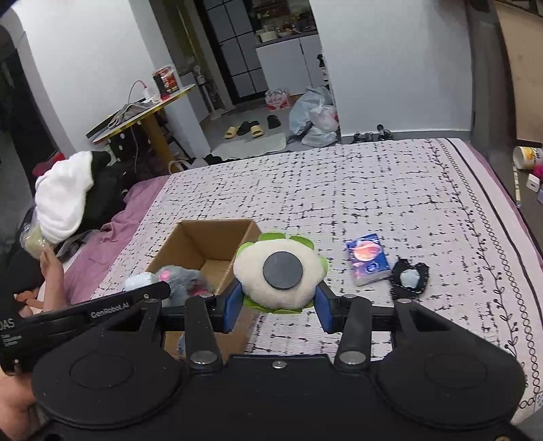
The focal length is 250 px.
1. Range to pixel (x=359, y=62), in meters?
1.212 m
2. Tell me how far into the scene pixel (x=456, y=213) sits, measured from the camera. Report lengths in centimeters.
38.0 cm
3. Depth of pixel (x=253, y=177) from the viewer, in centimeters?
67.7 cm
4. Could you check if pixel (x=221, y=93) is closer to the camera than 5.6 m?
Yes
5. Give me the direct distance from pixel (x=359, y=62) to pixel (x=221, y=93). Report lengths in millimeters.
2477 mm
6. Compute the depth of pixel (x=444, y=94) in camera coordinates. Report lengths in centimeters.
117.6 cm
